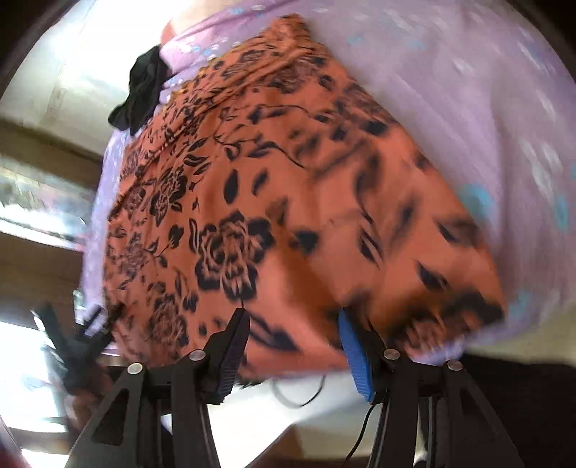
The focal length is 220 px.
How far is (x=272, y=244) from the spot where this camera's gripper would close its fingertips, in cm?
5.7

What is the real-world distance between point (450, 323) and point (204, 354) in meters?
0.119

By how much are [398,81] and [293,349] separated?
0.261 metres

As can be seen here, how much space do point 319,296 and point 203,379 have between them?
9.2cm

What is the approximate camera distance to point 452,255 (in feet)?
0.308

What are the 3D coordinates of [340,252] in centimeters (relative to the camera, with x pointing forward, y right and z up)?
(13.9, 3.1, 0.1)

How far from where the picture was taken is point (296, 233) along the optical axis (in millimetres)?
157

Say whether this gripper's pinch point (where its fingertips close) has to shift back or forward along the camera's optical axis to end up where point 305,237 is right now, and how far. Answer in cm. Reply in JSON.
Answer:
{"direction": "forward", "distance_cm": 2.5}

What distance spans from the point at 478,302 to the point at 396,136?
0.118 meters

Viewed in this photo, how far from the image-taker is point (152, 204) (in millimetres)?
284

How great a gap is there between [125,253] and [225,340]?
34.0 cm

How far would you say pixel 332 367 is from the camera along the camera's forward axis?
0.130 meters

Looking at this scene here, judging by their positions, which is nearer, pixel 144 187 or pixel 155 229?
pixel 155 229

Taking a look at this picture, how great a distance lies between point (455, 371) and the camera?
0.189ft

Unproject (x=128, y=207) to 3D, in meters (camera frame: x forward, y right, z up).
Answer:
(0.341, -0.321, 0.091)

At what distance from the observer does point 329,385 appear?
1.848 ft

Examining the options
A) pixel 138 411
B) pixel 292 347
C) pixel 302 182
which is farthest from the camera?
pixel 302 182

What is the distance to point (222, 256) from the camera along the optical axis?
0.608 feet

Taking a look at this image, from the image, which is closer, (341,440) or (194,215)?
(194,215)

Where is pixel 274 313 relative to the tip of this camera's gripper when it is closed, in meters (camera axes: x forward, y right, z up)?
(0.022, -0.013, -0.005)

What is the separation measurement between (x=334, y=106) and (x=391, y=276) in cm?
15.7

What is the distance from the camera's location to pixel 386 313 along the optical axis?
0.116m

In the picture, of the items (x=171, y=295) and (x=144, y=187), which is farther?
(x=144, y=187)

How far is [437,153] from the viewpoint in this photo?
0.414ft

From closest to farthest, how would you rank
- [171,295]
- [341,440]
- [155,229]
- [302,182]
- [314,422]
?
[302,182]
[171,295]
[155,229]
[341,440]
[314,422]

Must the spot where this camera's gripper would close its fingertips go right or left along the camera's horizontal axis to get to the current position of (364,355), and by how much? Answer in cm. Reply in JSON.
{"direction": "right", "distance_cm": 2.7}

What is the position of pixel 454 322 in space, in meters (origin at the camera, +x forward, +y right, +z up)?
(0.090, 0.086, -0.037)
